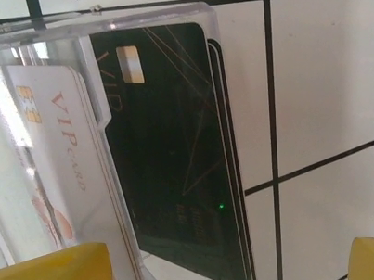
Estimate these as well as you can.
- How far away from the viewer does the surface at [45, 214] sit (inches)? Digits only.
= 6.0
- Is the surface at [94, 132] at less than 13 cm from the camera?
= yes
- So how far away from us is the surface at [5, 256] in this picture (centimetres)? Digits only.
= 15.3
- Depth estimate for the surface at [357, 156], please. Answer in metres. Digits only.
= 0.228
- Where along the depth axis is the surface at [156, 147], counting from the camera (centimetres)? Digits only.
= 11.6
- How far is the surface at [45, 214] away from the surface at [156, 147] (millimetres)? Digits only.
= 65
